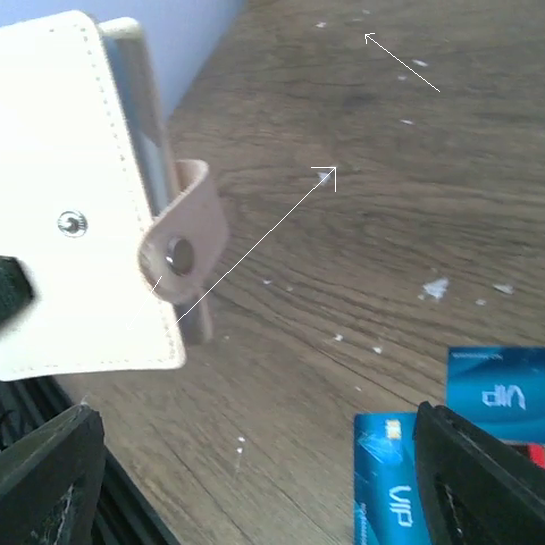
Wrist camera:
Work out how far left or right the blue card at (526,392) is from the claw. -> Just about 152 mm right.
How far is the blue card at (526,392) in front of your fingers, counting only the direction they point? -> Close to 126 mm.
